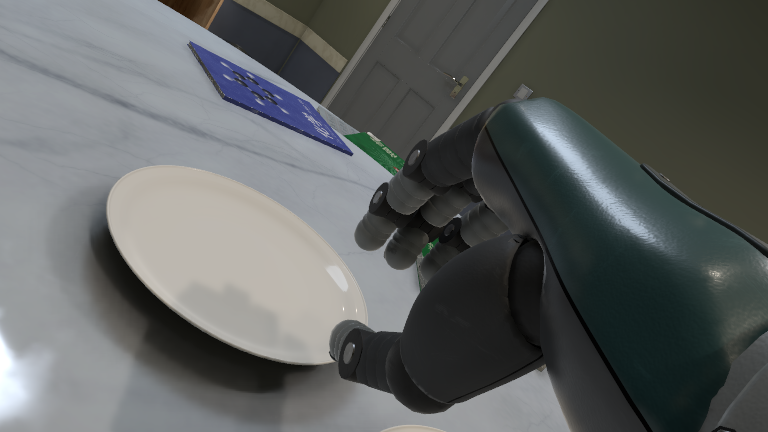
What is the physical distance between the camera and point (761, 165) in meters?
2.31

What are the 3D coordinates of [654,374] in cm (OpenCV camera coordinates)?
(3.8, 2.2, 6.8)

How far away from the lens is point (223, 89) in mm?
684

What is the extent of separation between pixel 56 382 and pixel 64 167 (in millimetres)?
179

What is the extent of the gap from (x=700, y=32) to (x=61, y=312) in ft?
9.74

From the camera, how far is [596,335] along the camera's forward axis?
7.6cm

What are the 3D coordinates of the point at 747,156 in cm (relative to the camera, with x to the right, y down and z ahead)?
(173.7, -28.4, 233.9)

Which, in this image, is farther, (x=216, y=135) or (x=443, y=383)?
(x=216, y=135)

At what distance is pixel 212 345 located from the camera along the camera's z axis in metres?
0.29

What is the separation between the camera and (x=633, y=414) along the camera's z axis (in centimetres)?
6.8

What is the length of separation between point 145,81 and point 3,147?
0.26 meters

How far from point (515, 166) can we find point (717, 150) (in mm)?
2805

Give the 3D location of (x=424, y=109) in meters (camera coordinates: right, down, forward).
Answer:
(0.260, -0.683, 3.138)

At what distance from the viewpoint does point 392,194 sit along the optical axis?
0.19m

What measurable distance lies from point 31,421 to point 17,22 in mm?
435

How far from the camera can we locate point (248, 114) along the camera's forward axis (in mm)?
687

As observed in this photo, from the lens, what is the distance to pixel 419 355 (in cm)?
11.5

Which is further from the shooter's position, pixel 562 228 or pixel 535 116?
pixel 535 116

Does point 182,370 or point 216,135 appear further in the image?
point 216,135

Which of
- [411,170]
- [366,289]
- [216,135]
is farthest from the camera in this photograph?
[216,135]

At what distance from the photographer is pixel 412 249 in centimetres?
20.4

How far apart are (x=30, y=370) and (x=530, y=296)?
0.723 feet

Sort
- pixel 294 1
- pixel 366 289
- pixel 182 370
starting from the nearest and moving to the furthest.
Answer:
pixel 182 370 → pixel 366 289 → pixel 294 1
